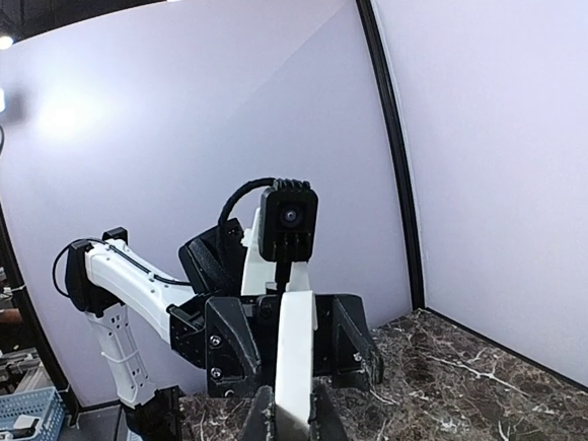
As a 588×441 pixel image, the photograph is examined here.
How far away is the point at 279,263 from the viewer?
24.5cm

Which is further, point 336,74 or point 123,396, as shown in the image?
point 336,74

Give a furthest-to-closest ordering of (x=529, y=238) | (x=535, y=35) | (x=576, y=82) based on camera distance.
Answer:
(x=529, y=238) > (x=535, y=35) > (x=576, y=82)

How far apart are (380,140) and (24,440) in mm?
1142

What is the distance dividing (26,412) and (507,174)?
1276 millimetres

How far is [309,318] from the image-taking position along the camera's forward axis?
0.10 metres

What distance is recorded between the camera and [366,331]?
0.638 feet

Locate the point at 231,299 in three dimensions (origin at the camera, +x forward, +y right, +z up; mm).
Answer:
(211, -39, -49)

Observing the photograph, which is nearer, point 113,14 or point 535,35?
point 535,35

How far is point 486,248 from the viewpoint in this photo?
0.70 meters

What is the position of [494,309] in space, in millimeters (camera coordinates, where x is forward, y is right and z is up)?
(705, 470, -208)

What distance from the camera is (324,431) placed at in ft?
0.22

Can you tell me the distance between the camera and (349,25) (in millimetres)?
828

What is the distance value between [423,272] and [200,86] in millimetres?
778

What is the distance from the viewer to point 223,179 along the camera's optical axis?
2.538 ft

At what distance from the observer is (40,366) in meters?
0.91

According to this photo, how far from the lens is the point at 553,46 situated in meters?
0.42

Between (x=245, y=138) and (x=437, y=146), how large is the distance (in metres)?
0.46

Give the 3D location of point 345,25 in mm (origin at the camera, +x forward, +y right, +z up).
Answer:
(825, 138, 520)

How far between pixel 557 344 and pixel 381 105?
72.8 centimetres

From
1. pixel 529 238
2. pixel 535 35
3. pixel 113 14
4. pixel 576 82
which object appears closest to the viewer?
pixel 576 82

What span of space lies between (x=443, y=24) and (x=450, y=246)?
53.5cm

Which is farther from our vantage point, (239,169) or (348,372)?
(239,169)
